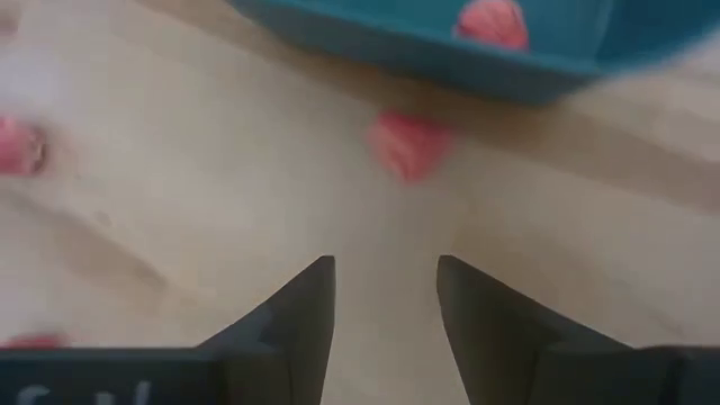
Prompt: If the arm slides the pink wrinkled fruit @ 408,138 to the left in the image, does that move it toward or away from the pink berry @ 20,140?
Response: toward

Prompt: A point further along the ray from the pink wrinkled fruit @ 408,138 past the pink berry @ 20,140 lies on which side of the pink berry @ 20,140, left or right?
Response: left

